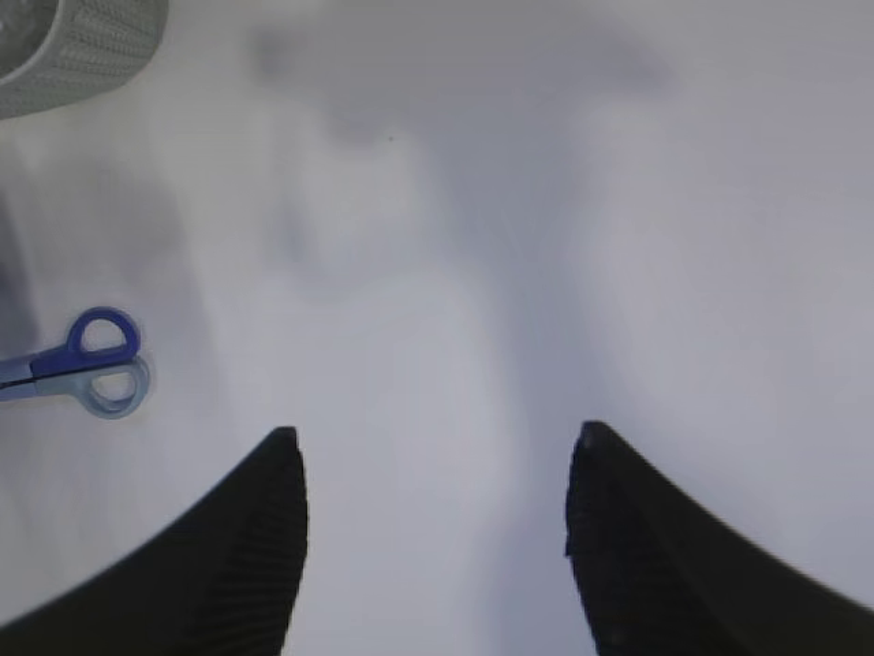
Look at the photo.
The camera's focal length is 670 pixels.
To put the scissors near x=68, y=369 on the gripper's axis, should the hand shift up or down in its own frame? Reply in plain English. For pointing at the scissors near x=68, y=369, the required vertical shift in the gripper frame is down.
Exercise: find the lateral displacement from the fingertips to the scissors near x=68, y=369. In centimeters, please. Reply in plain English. Seen from the wrist camera, the scissors near x=68, y=369 is offset from the fingertips by 17.1 cm left.
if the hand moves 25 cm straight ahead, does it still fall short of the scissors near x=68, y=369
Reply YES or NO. NO
